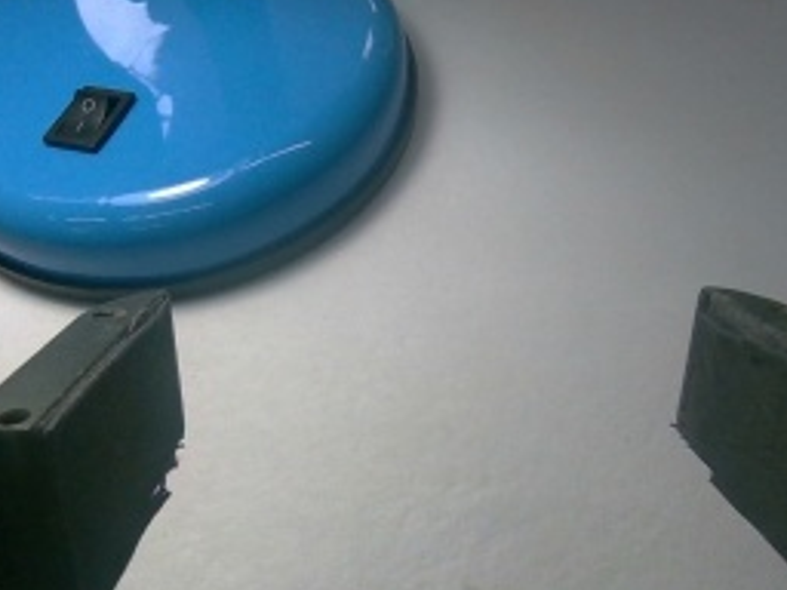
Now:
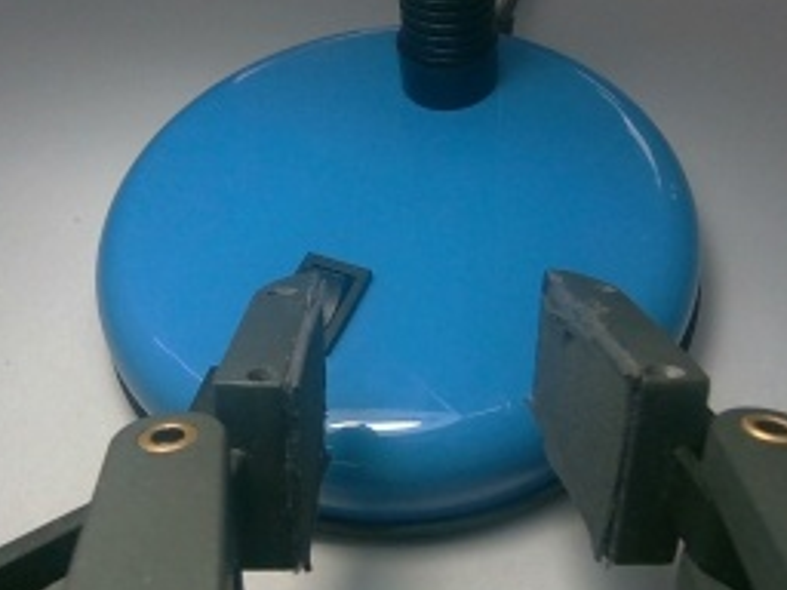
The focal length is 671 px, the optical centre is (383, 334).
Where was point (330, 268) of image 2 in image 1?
[100, 95]
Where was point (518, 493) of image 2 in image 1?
[261, 247]
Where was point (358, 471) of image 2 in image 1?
[125, 233]
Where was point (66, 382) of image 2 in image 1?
out of view
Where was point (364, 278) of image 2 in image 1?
[129, 98]
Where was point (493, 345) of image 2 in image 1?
[231, 135]
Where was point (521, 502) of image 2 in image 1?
[267, 257]
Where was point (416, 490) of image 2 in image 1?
[174, 244]
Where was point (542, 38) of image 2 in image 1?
out of view
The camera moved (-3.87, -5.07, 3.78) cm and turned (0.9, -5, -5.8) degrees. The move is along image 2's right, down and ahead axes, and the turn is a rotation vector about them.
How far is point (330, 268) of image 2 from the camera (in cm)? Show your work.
Same point in image 1: (100, 95)
Lens distortion: small
Without the rotation = (100, 95) rotated by (-0.9, 5, 5.8) degrees = (192, 90)
Disparity in y = 90 − 268 = -178 px
Pixels from centre = 90 − 334 = -244 px
Depth = (focal length × move down − pixels from centre × move ahead) ÷ disparity = (671 × (-5.07) − (-244) × 3.78) ÷ (-178) = (-3401.97 − (-922.32)) ÷ (-178) = -2479.65 ÷ (-178) = 13.9 cm
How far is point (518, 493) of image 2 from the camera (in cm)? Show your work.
Same point in image 1: (261, 247)
Lens distortion: small
Without the rotation = (261, 247) rotated by (-0.9, 5, 5.8) degrees = (329, 250)
Disparity in y = 250 − 493 = -243 px
Pixels from centre = 250 − 334 = -84 px
Depth = (focal length × move down − pixels from centre × move ahead) ÷ disparity = (671 × (-5.07) − (-84) × 3.78) ÷ (-243) = (-3401.97 − (-317.52)) ÷ (-243) = -3084.45 ÷ (-243) = 12.7 cm
